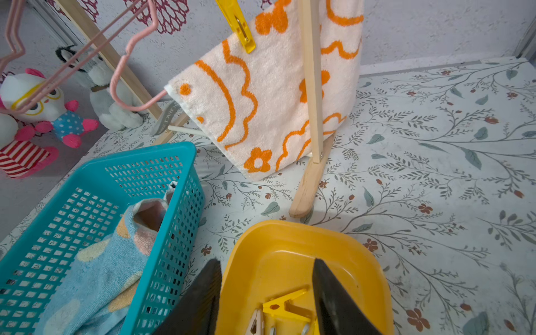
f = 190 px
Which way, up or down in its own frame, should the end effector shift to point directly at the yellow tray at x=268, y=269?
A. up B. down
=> B.
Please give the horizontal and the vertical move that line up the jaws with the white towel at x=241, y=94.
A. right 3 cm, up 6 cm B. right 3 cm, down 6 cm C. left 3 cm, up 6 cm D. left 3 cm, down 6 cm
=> C.
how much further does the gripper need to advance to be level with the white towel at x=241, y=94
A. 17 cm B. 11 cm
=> A.
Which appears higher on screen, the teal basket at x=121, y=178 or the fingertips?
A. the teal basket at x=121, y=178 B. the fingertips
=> A.
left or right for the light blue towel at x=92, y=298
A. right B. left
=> B.
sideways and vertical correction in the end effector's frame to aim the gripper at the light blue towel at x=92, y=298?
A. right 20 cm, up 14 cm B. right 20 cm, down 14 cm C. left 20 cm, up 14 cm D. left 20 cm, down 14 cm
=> D.
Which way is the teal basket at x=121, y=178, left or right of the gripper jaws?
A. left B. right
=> A.
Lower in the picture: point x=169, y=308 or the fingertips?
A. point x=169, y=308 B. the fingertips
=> A.
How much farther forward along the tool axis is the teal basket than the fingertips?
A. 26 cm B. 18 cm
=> A.
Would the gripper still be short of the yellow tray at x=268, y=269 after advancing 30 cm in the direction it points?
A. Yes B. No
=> B.
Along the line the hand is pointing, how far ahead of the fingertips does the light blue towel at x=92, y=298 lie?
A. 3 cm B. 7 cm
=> B.
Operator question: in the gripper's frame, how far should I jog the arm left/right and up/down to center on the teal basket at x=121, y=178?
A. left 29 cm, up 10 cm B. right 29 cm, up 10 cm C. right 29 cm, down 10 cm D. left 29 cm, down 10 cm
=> D.
